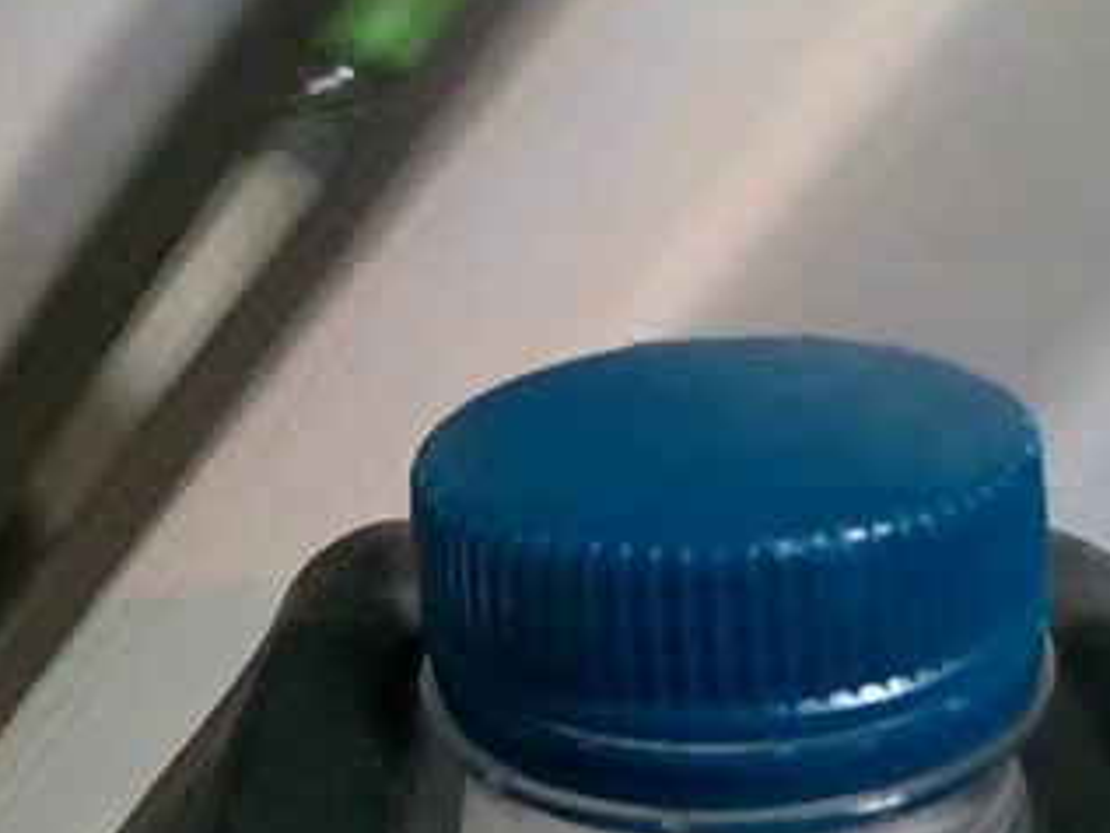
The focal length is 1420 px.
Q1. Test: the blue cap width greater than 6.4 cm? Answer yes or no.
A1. No.

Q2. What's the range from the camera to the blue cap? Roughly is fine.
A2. Roughly 6 cm.

